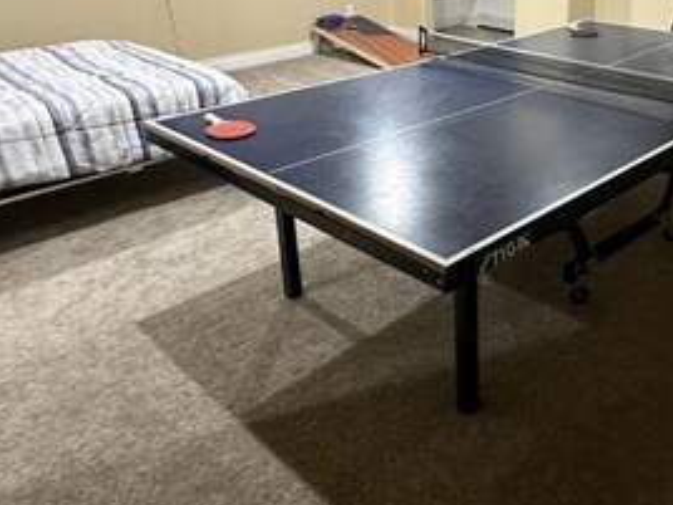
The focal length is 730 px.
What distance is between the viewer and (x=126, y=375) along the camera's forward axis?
8.63ft

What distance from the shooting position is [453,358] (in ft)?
8.10

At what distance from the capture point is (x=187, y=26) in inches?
241

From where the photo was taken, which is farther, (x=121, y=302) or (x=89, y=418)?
(x=121, y=302)

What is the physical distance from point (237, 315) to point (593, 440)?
1396 mm

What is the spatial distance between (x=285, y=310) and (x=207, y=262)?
59cm

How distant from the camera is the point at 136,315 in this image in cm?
298

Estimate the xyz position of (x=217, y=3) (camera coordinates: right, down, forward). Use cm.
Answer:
(-92, -203, 620)

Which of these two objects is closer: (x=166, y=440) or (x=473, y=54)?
(x=166, y=440)

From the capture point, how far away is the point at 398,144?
2290mm

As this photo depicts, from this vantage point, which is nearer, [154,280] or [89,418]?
[89,418]

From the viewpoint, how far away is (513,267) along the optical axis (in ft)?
9.65

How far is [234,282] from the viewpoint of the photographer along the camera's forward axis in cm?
311

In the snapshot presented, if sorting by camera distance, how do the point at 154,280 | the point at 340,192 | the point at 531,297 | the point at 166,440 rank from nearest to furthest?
the point at 340,192
the point at 166,440
the point at 531,297
the point at 154,280

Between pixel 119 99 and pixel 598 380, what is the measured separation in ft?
8.30

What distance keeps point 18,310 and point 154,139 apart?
3.24 feet

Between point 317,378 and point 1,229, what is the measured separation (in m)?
2.06

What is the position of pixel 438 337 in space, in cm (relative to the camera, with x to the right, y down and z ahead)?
(36, 29, 257)

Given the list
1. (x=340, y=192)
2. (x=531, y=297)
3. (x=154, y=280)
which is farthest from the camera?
(x=154, y=280)

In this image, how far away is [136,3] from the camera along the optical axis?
584 cm

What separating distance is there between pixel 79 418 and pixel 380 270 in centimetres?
114

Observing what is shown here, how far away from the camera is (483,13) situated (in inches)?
304

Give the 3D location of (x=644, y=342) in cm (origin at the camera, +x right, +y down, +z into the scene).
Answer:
(105, 32, 239)
